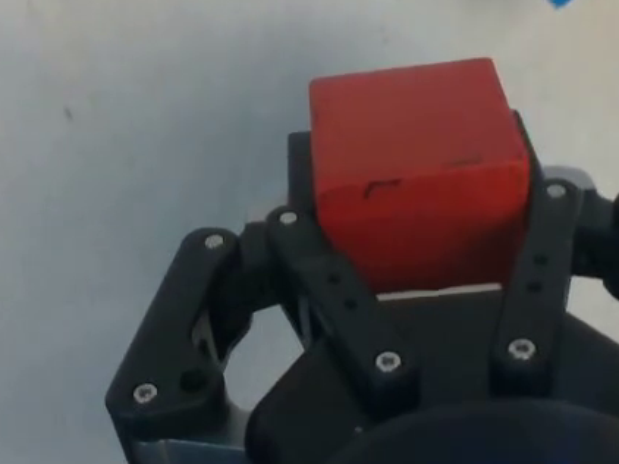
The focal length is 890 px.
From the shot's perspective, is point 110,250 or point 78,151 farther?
point 110,250

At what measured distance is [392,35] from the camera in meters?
0.344

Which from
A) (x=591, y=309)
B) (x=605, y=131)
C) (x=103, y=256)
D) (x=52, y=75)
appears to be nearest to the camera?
(x=52, y=75)

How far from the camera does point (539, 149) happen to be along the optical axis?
37.6cm

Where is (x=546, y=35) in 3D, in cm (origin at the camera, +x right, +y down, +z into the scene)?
(9.0, -7.4, 34.7)

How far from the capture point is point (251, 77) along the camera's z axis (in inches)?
13.81

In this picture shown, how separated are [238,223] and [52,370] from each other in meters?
0.128

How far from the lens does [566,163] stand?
14.97 inches

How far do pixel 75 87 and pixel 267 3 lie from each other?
8.2cm

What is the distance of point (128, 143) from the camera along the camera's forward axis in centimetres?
36.5

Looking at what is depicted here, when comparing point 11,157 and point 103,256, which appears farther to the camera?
point 103,256

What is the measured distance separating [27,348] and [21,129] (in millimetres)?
120

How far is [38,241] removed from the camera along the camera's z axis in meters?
0.391

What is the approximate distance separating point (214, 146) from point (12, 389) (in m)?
0.175

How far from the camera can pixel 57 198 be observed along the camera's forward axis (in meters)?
0.379

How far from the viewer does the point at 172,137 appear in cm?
36.5

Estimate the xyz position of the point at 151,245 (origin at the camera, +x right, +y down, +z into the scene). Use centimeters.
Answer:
(-7.0, 0.6, 39.5)

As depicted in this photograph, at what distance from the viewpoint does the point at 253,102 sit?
0.357m

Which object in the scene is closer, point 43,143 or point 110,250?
point 43,143

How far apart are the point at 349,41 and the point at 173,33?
0.217 feet

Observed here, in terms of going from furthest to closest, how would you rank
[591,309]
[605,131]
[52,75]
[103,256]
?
[591,309] → [103,256] → [605,131] → [52,75]

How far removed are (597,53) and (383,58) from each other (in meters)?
0.083

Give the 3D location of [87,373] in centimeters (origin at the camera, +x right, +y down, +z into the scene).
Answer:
(-11.0, 7.0, 43.8)
